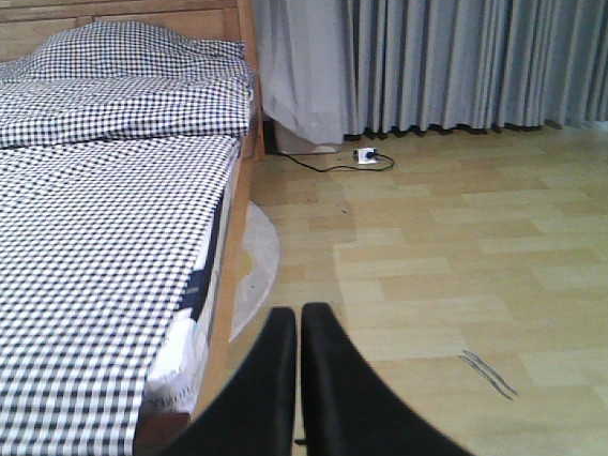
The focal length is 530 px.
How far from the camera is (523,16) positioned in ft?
8.74

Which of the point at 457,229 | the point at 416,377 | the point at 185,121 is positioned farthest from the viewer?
the point at 457,229

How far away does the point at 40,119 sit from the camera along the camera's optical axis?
1.61m

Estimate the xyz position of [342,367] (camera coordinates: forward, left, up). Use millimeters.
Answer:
(91, -6, -24)

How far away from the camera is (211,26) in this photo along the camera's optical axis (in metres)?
2.40

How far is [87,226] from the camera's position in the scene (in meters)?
1.12

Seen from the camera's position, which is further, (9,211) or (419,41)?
(419,41)

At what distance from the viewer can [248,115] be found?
1709 millimetres

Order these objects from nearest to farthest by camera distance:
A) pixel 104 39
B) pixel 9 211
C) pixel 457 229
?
pixel 9 211 → pixel 457 229 → pixel 104 39

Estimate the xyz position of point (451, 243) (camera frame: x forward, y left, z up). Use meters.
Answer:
(1.947, -0.535, -0.056)

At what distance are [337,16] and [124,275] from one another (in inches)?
77.64

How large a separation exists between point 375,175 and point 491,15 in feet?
3.25

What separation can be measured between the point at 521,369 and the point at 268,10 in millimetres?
1921

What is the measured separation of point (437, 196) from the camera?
229.2cm

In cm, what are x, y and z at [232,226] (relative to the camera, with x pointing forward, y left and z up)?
(137.9, 18.5, 0.4)

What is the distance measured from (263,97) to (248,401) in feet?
8.55

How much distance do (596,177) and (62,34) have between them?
7.920 ft

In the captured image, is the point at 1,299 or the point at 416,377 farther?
the point at 416,377

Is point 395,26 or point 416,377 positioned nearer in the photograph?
point 416,377

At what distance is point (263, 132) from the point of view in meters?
2.75

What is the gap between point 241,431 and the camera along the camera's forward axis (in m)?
0.07

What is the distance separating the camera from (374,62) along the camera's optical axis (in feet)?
8.94
